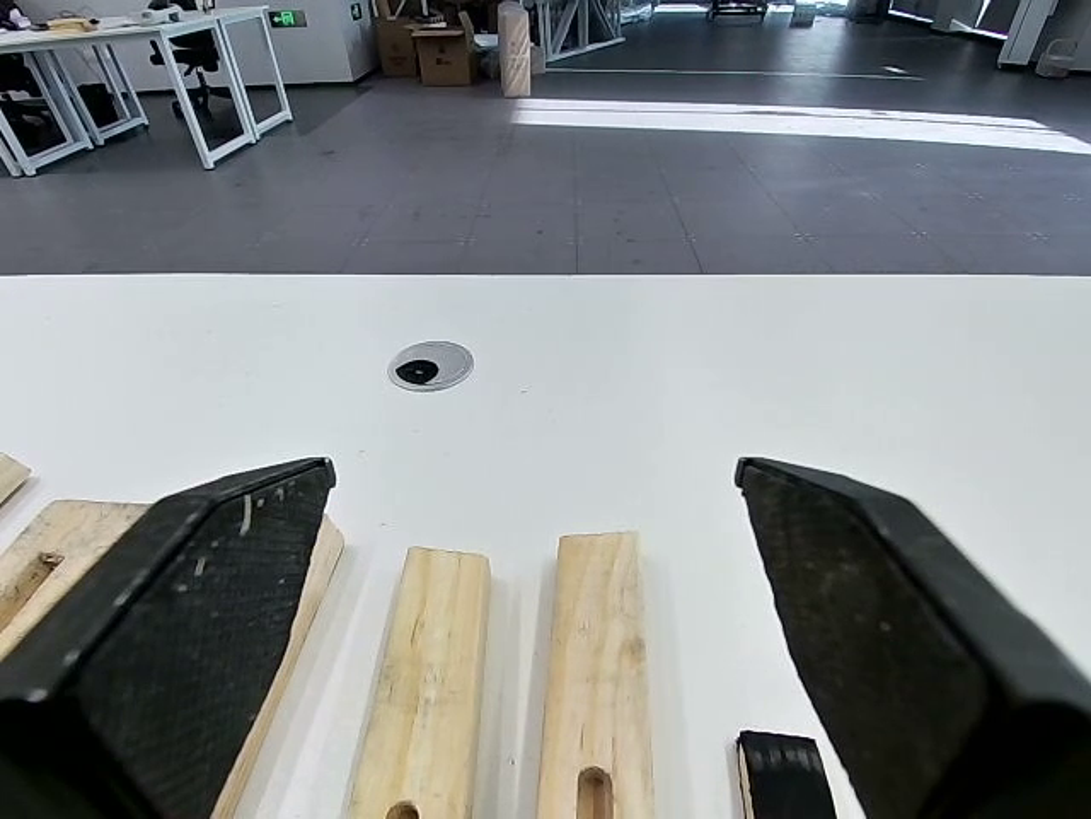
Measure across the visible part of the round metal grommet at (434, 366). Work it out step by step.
Real size ≈ 5.8 cm
Edge pixels: (389, 366), (473, 366)
Size in the image = 473 − 389 = 84 px
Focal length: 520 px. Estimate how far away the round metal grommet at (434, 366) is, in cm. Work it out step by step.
Depth = focal length × real size / size in the image = 520 × 5.8 / 84 = 35.9 cm
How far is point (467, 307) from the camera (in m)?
0.413
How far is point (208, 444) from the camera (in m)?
0.308
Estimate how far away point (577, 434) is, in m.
0.306
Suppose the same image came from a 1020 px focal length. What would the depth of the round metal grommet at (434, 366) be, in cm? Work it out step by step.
Depth = focal length × real size / size in the image = 1020 × 5.8 / 84 = 70.4 cm
